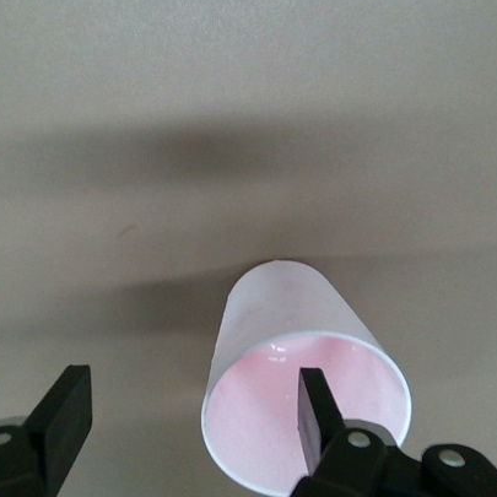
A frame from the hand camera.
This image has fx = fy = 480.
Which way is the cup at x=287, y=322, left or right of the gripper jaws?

Right, I think.

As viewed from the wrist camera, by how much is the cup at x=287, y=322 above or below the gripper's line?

Approximately 2.4 centimetres up.

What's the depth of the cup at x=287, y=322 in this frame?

15.9 centimetres.

